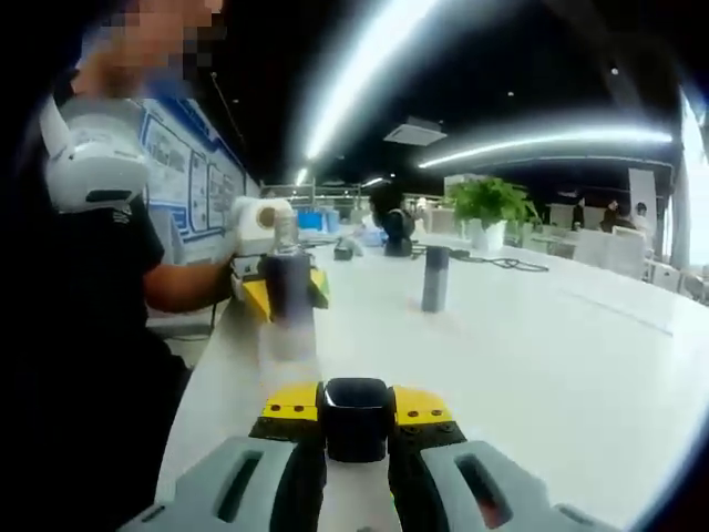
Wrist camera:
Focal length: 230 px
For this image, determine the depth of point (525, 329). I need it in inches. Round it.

Approximately 9 in

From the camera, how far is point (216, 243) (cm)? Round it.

Approximately 324 cm

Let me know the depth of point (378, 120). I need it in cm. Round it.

Approximately 339 cm

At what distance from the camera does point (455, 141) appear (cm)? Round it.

Approximately 386 cm

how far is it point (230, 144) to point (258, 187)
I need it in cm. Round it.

Approximately 183 cm

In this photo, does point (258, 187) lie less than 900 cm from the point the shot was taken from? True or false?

True

